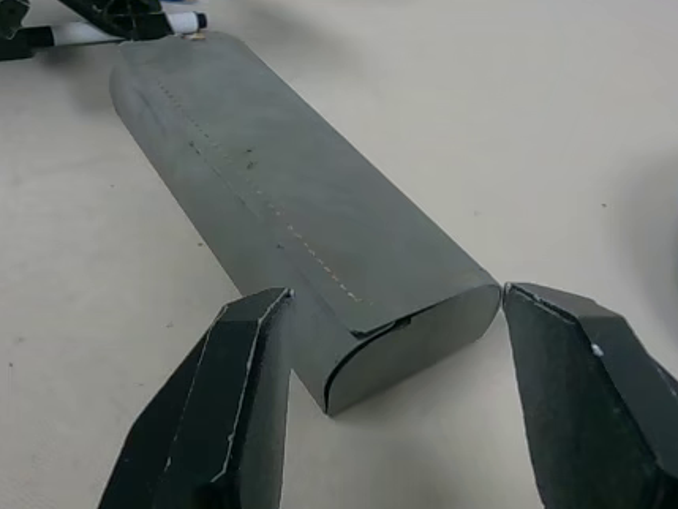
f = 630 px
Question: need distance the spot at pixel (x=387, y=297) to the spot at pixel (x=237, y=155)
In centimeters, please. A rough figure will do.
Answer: My estimate is 7 cm.

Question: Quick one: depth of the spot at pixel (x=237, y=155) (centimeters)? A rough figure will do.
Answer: 19 cm.

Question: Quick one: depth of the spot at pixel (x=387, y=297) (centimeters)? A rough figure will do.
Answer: It's 16 cm away.

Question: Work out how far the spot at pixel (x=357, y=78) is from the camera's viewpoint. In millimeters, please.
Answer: It's roughly 283 mm from the lens.

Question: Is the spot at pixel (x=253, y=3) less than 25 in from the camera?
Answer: Yep.

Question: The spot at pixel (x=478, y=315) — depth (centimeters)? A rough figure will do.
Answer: That's 17 cm.

